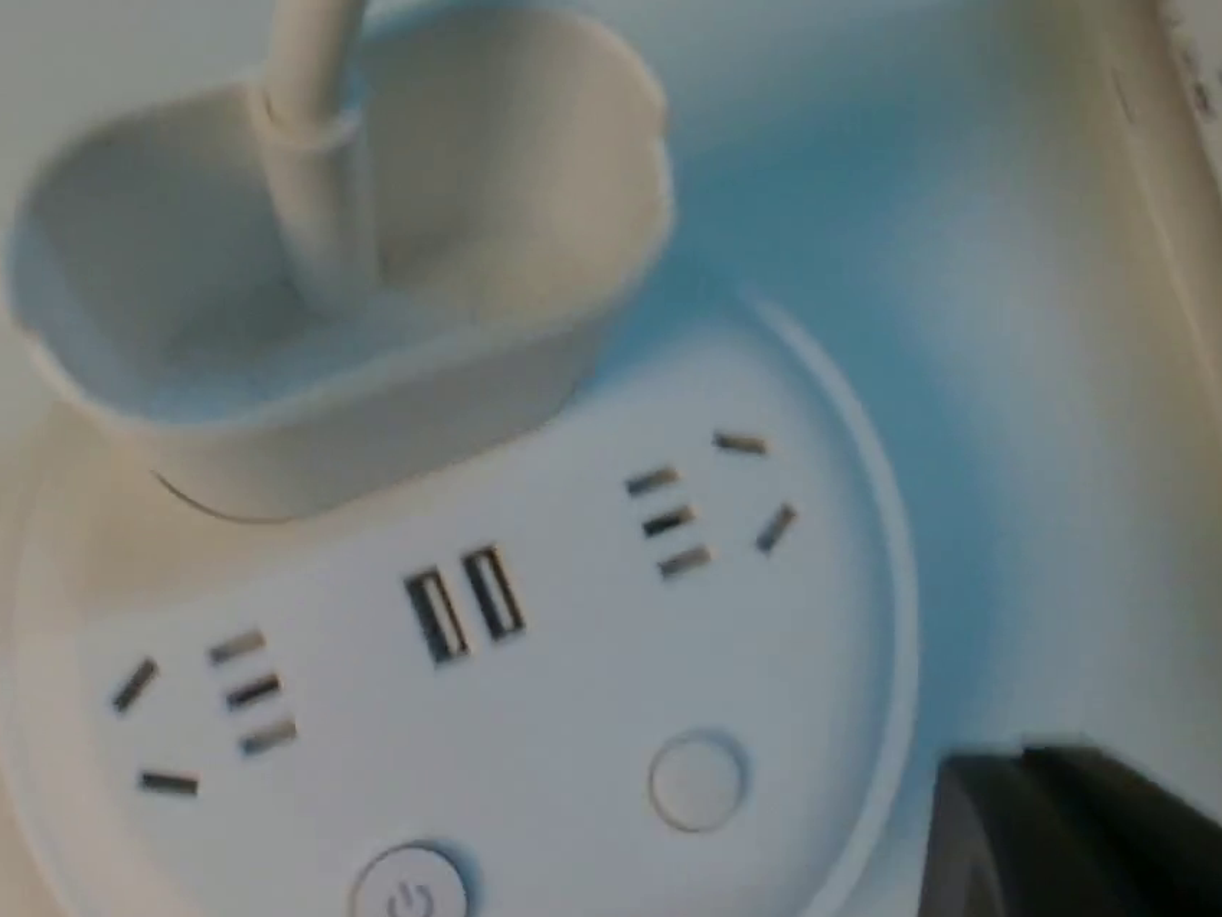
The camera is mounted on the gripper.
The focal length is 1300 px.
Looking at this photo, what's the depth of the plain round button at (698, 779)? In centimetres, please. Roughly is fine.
Its depth is about 19 centimetres.

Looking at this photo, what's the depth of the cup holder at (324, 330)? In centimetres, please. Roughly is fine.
Its depth is about 20 centimetres.

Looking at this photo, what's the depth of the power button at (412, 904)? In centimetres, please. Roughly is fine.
Its depth is about 19 centimetres.

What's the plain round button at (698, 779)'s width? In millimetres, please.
Best guess: 14 millimetres.

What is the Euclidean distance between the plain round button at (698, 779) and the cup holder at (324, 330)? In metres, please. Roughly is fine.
That's roughly 0.09 metres.

